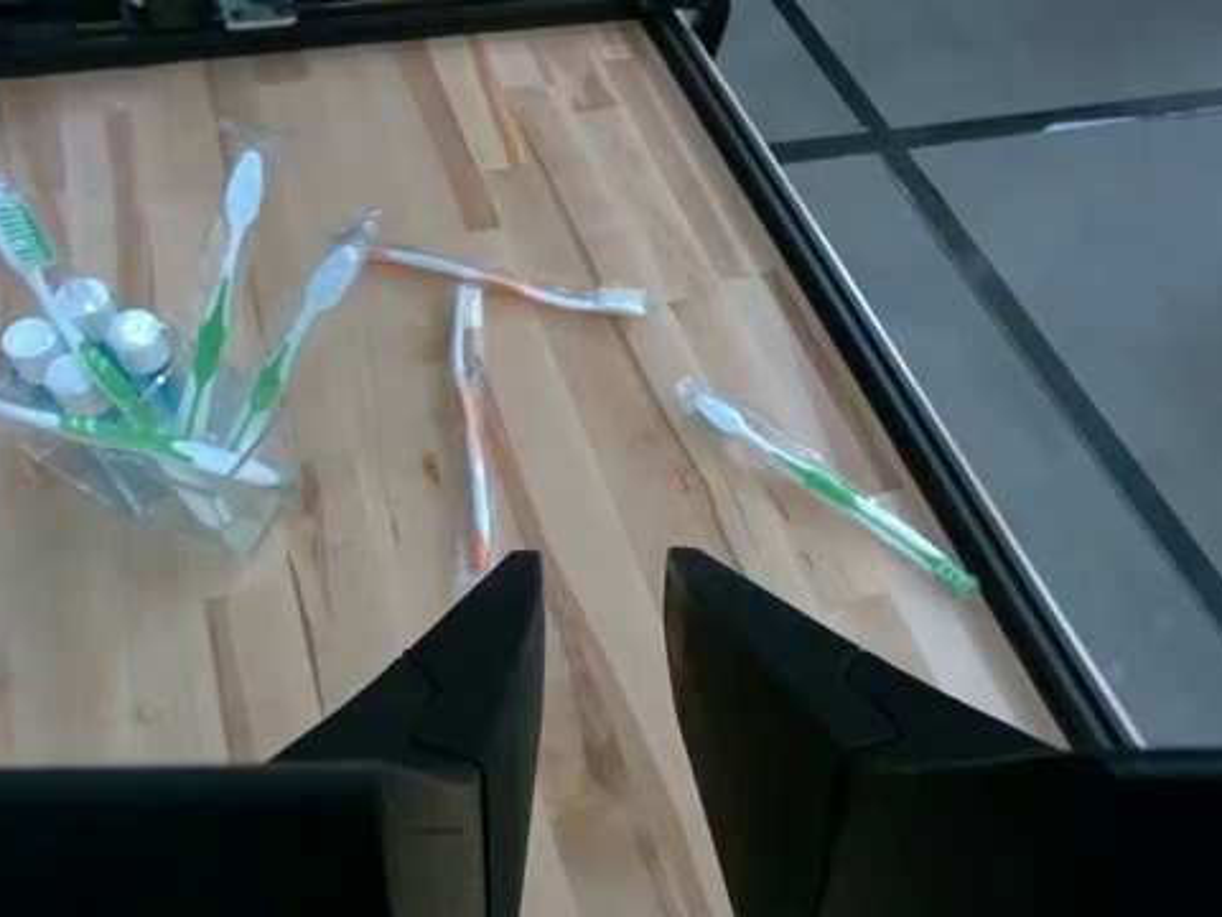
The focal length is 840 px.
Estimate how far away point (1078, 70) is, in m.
2.238
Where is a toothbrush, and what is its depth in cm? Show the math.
Pixel: (734, 424)
Endpoints: (680, 385), (976, 584)
Span in pixels = sqrt((976 - 680)^2 + (584 - 385)^2) = 357 px
Real span: about 19.9 cm
Depth = focal length * real span / span in pixels = 840 * 19.9 / 357 = 46.8 cm
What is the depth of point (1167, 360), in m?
1.756
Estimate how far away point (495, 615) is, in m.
0.085
